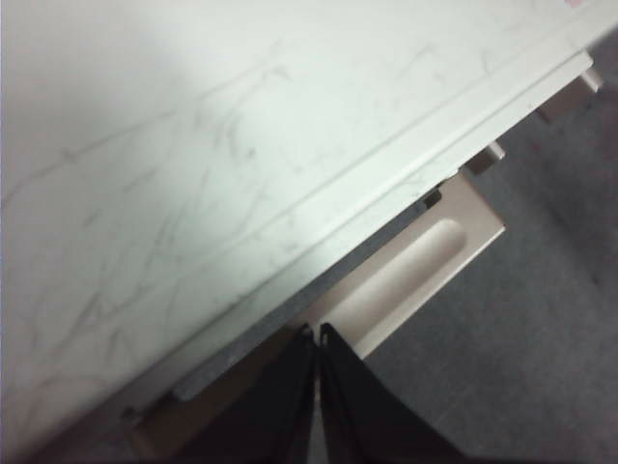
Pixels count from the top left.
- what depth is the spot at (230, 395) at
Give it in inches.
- ~4.5 inches
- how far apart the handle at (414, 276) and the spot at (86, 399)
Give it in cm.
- ~9.4 centimetres
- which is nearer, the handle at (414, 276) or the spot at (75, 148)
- the spot at (75, 148)
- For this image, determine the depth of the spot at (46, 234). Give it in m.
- ~0.107 metres
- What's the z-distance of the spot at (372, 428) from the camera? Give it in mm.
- ~72 millimetres
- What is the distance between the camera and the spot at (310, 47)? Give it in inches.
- ~5.5 inches
